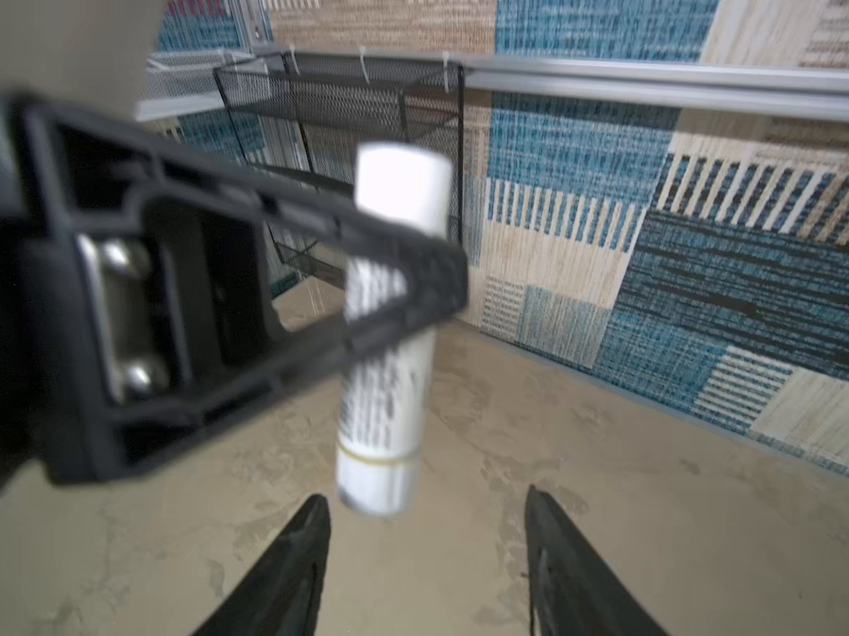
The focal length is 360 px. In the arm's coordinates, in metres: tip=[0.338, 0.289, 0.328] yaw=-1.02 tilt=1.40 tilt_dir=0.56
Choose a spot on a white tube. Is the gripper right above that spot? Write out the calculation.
White tube: at (387, 395)
Spot straight below the gripper: below the picture
Offset right in the picture ≈ -0.009 m
Offset up in the picture ≈ 0.015 m
Picture right, in the arm's axes = (cos(yaw), sin(yaw)) = (cos(-1.02), sin(-1.02)) = (0.523, -0.852)
Picture up, in the arm's axes = (-sin(yaw), cos(yaw)) = (0.852, 0.523)
Move = offset right * picture right + offset up * picture up = -0.009 * (0.523, -0.852) + 0.015 * (0.852, 0.523) = (0.008, 0.016) m
Target = tip + move = (0.338, 0.289) + (0.008, 0.016) = (0.346, 0.305) m
Distance to move = sqrt(0.008^2 + 0.016^2) = 0.018 m
Lined up (within 0.02 m)? 0.018 < 0.02, so yes
